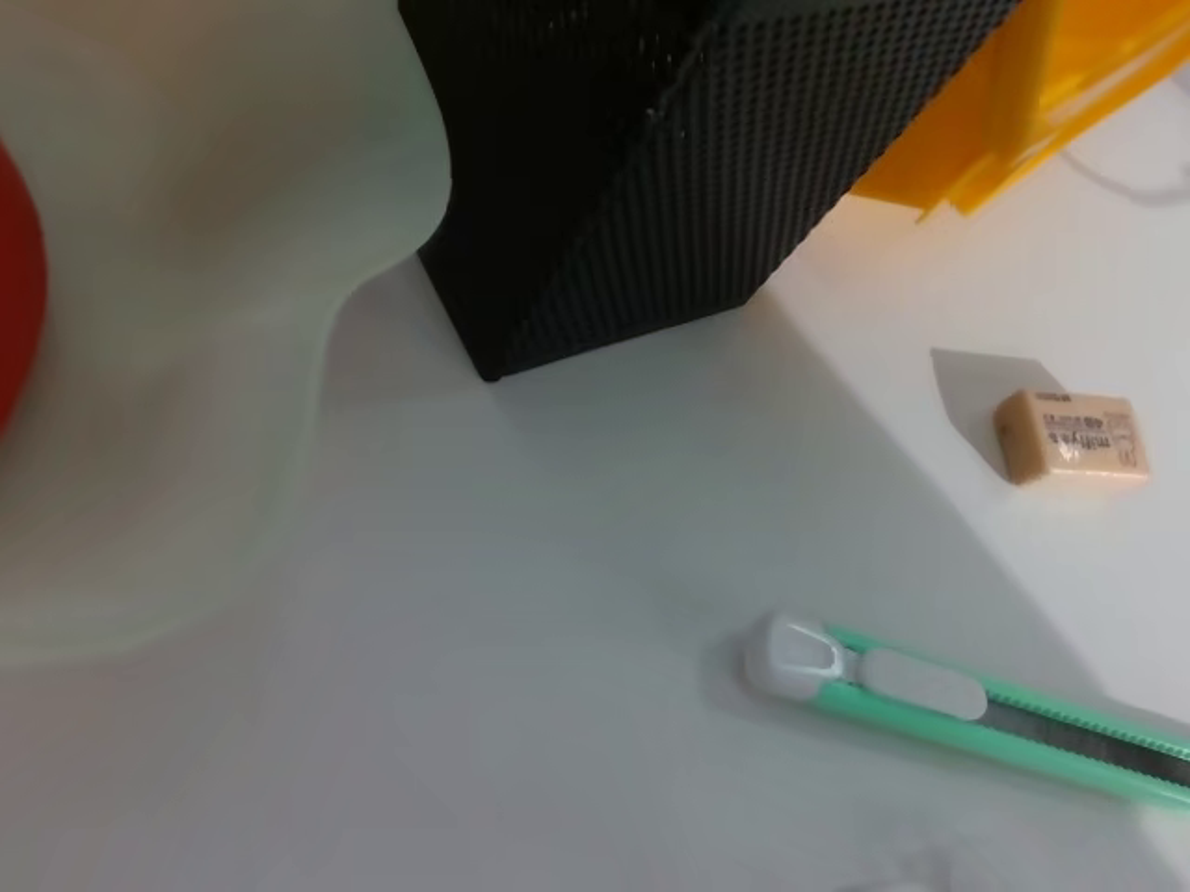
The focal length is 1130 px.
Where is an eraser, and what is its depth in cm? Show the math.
Location: (1060, 437)
Opposite edges: (998, 436), (1141, 440)
Size in the image = √((1141 − 998)² + (440 − 436)²) = 143 px
True size ≈ 3.4 cm
Distance from the camera = focal length × true size / size in the image = 1130 × 3.4 / 143 = 26.9 cm
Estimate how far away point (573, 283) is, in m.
0.206
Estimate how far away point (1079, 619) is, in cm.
26.1
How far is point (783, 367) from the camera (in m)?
0.263
